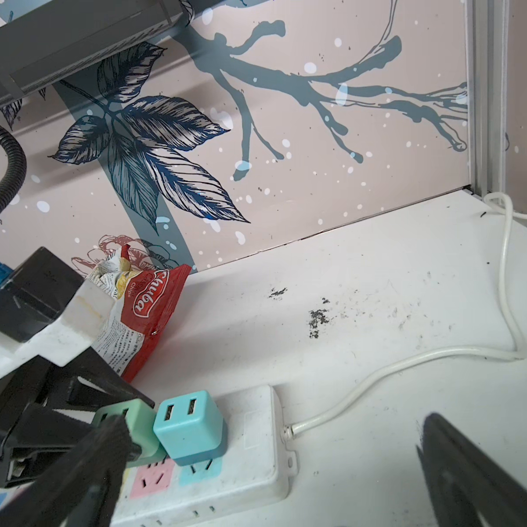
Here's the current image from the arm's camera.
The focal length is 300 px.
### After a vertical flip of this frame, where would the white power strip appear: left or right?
Left

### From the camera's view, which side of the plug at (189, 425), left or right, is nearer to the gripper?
Right

